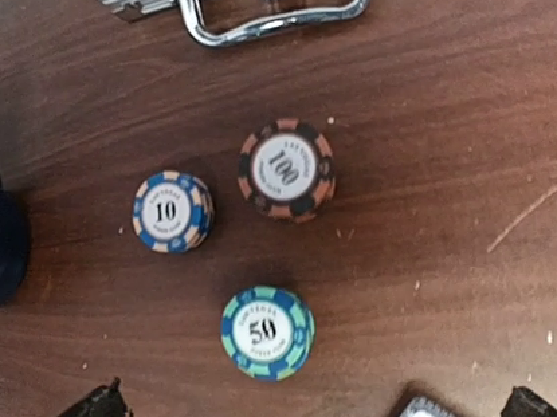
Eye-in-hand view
Looking at the chip @ (266, 323), how wide is it?
A) 19 mm
B) 43 mm

B

Please tell me the depth of the chip @ (266, 323) as seen from the camera.
A) 679 mm
B) 363 mm
C) 1270 mm
D) 194 mm

D

